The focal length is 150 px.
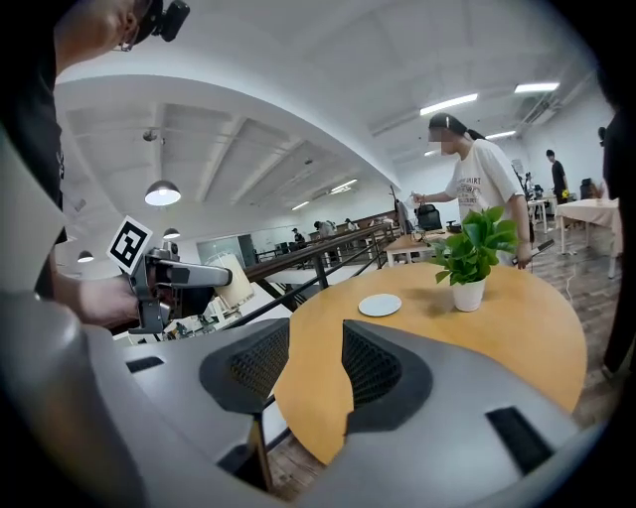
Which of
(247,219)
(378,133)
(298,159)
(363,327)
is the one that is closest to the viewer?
(363,327)

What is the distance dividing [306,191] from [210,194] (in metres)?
3.87

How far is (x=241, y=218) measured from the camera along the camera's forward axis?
20.082ft

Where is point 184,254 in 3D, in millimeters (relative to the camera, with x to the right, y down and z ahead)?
(-4967, 179, 4606)

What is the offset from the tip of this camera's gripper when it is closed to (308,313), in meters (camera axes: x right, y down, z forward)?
(-0.025, 0.217, 0.503)

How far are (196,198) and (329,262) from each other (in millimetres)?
5614

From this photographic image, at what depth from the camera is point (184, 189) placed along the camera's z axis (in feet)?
12.69

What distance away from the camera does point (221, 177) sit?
13.449 ft

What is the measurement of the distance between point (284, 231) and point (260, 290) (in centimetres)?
291.7

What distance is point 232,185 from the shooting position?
478.2 cm

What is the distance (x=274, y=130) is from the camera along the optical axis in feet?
9.56

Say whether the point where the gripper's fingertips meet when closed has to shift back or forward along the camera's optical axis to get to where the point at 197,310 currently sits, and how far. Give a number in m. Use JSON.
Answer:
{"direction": "forward", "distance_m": 0.101}

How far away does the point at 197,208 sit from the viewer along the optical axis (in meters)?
4.97

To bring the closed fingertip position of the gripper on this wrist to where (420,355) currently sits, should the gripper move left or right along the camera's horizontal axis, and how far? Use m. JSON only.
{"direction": "right", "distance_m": 0.057}

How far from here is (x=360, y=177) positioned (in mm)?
5842

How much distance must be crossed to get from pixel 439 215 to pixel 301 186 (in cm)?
494.6

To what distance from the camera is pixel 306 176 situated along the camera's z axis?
5.14m

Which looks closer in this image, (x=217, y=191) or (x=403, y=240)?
(x=403, y=240)

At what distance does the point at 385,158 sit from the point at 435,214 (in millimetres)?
2707

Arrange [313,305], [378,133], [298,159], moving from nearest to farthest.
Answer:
[313,305] → [378,133] → [298,159]

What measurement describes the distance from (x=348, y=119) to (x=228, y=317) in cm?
717.6

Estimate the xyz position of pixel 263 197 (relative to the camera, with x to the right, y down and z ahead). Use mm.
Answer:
(-2256, -2246, 6115)

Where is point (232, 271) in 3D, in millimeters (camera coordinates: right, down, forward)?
(-123, 32, 202)

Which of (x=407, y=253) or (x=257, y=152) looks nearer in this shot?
(x=407, y=253)

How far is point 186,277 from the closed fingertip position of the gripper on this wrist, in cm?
17.2

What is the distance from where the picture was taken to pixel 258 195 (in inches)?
233.04

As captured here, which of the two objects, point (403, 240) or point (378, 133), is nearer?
point (403, 240)
